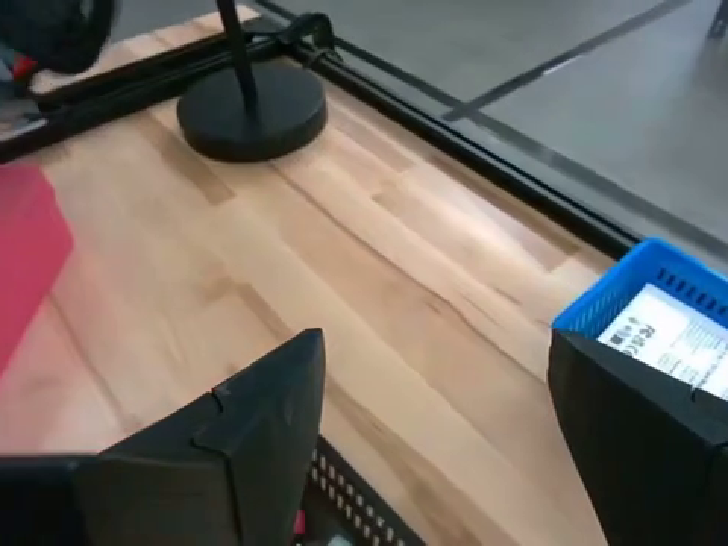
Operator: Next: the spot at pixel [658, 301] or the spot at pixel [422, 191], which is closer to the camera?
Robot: The spot at pixel [658, 301].
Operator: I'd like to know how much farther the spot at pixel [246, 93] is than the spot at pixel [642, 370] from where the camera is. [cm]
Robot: Approximately 43.5 centimeters.
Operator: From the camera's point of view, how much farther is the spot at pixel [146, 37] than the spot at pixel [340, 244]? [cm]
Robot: Approximately 26.5 centimeters.
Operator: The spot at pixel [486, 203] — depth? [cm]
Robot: Approximately 43.7 centimeters.
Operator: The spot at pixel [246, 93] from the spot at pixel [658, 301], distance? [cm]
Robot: Approximately 42.8 centimeters.
